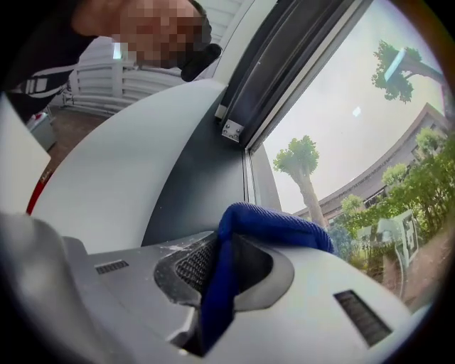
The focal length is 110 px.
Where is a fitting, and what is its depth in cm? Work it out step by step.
Position in the image: (231, 131)
Endpoints: (229, 138), (236, 122)
Apparent size = sqrt((236 - 229)**2 + (138 - 122)**2) = 17 px
True size ~ 4.0 cm
Distance = focal length * true size / apparent size = 110 * 4.0 / 17 = 25.9 cm
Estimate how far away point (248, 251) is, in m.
0.076
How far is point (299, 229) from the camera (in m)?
0.066
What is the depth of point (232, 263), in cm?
9.4
